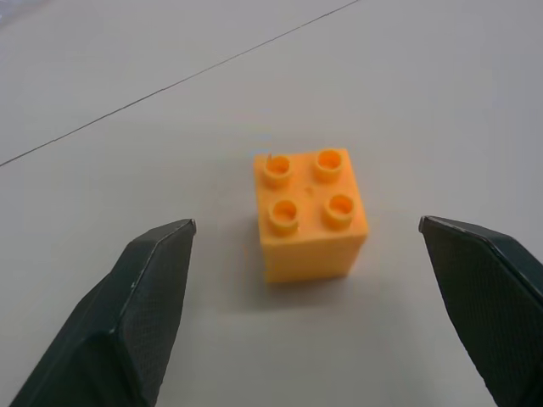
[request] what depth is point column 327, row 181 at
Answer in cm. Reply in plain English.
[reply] From the viewpoint of this photo, point column 327, row 181 is 10.4 centimeters away.
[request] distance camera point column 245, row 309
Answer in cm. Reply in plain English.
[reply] Seen from the camera, point column 245, row 309 lies at a depth of 11.5 centimeters.
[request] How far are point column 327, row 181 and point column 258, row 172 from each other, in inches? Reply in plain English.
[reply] Between point column 327, row 181 and point column 258, row 172, the distance is 0.9 inches.
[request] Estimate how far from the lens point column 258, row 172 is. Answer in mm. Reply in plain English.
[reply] The camera sees point column 258, row 172 at a depth of 107 millimeters.
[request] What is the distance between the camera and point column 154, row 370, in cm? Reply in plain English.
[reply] The distance from the camera to point column 154, row 370 is 6.6 centimeters.
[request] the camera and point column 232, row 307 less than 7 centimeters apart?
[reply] no
